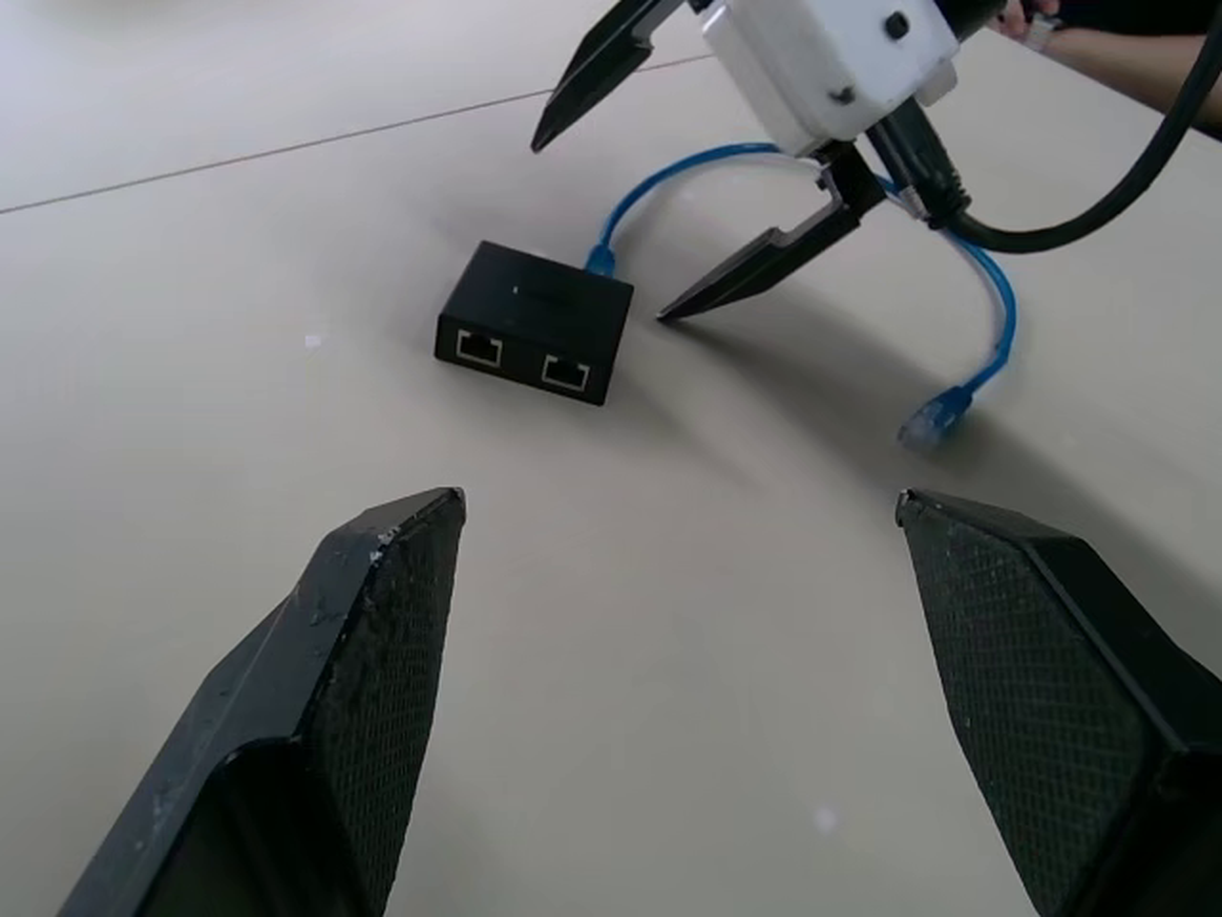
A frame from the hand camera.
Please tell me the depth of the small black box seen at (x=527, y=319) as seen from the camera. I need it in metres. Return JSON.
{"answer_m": 0.230}
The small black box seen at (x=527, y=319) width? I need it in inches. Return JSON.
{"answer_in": 2.1}
